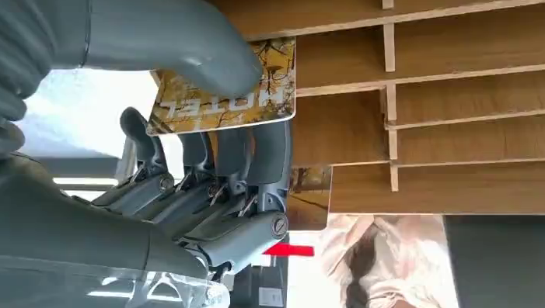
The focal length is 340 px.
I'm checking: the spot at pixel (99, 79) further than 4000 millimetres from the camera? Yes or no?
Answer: No.
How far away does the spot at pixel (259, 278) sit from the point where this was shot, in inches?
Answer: About 42.3 inches.
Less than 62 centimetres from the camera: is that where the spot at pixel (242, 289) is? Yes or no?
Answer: No.
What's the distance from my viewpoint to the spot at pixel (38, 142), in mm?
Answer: Roughly 2508 millimetres.
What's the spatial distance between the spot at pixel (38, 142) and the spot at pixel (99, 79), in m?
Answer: Roughly 1.251 metres.
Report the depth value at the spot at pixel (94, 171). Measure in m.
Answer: I'd say 2.749 metres.
